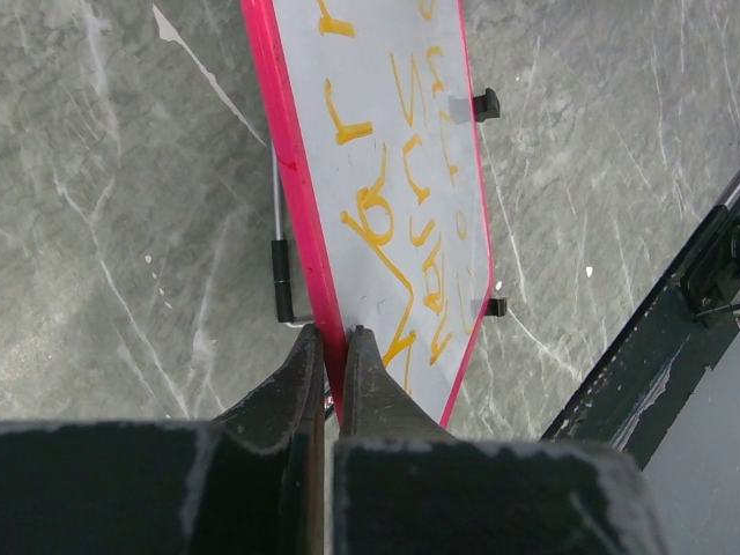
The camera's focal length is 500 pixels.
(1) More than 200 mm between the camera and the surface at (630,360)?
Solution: Yes
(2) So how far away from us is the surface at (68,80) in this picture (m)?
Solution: 0.271 m
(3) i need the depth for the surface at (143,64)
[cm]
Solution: 28.8 cm
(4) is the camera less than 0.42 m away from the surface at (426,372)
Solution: Yes
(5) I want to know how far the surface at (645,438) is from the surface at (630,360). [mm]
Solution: 82 mm
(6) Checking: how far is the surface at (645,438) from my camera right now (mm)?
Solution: 490 mm
